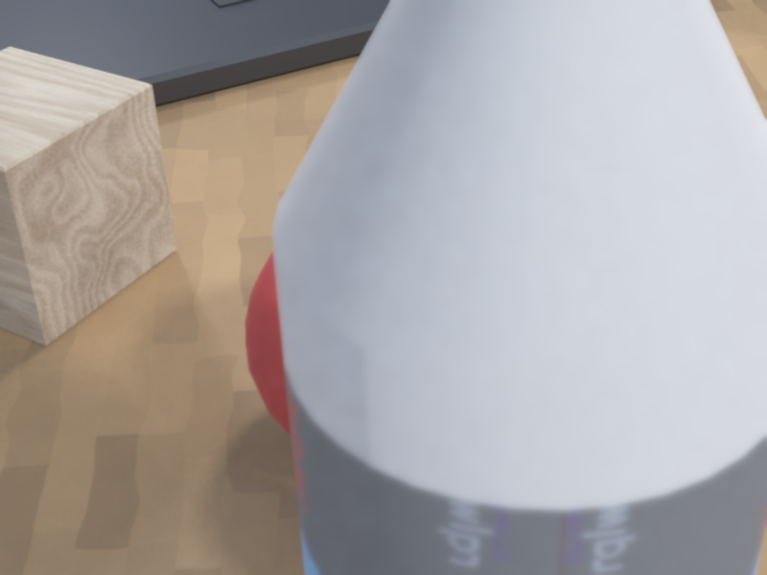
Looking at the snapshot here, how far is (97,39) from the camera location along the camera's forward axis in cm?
45.2

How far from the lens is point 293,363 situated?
14.2 cm

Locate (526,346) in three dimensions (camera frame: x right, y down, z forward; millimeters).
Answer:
(14, 6, 118)

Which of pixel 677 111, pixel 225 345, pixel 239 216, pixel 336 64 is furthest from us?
pixel 336 64

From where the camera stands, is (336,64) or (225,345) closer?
(225,345)

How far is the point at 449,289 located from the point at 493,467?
20 millimetres

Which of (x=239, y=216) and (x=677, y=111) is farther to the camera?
(x=239, y=216)

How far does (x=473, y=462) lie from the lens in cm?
12.6

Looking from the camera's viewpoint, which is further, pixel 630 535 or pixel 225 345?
pixel 225 345

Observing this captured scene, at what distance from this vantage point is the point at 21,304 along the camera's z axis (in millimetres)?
314

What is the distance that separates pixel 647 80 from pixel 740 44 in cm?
36.6

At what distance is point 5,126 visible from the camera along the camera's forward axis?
0.31 meters

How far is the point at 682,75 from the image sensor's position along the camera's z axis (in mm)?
119

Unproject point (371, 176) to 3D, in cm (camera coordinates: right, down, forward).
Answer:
(-0.1, -1.1, 12.5)

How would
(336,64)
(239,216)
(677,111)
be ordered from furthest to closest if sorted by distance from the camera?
(336,64) → (239,216) → (677,111)

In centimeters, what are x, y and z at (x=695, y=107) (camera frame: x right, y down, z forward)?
(3.0, -1.8, 12.0)

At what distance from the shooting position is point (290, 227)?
0.14 metres

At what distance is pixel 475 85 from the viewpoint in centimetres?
11.8

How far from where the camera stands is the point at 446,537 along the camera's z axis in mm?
133

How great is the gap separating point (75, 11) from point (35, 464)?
247 mm

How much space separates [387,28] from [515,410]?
0.04 m

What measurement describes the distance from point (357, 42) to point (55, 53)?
0.11 meters
